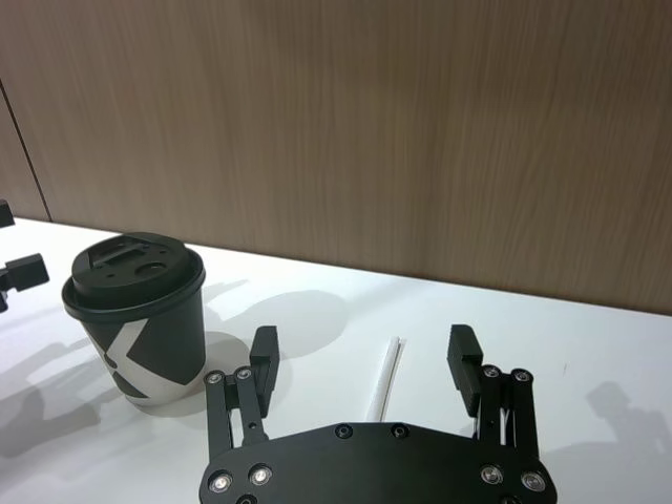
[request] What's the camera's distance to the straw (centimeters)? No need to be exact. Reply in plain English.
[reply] Maybe 30 cm.
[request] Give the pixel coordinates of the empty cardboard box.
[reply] I don't see an empty cardboard box.
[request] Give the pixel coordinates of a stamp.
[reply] I can't tell, because I don't see any stamp.
